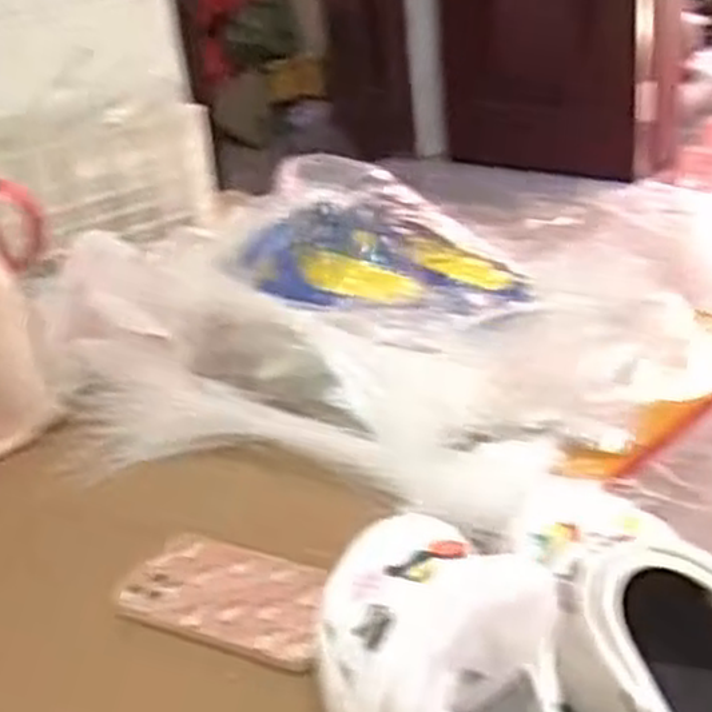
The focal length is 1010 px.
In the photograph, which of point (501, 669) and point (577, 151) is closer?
point (501, 669)

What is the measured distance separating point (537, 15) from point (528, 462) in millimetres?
2232

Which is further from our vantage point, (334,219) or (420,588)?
(334,219)

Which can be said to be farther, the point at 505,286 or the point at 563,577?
the point at 505,286

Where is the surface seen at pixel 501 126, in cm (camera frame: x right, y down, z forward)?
(41.9, -66.2, 289.2)

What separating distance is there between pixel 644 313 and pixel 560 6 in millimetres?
2015

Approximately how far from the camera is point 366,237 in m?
0.951

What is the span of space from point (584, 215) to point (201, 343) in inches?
81.92

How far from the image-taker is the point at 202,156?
7.978 feet

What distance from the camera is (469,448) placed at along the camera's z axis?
773 millimetres

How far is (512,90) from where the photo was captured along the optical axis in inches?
111.67

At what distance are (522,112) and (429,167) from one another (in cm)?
30.6

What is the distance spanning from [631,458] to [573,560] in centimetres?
26.6

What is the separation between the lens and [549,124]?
282.3cm

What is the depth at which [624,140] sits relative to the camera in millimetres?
2749

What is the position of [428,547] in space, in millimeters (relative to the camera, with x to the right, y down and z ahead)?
(42, 110, 587)

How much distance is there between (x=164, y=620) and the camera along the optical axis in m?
0.677

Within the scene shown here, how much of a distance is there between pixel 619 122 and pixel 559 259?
1794 millimetres

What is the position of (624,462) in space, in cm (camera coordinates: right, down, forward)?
(20.9, 8.3, 78.2)

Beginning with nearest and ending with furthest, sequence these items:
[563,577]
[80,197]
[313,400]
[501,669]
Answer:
[501,669]
[563,577]
[313,400]
[80,197]

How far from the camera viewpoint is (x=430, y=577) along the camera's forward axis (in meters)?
0.537

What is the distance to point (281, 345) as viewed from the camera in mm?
865

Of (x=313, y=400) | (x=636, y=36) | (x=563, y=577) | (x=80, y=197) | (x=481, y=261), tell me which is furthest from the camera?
(x=636, y=36)
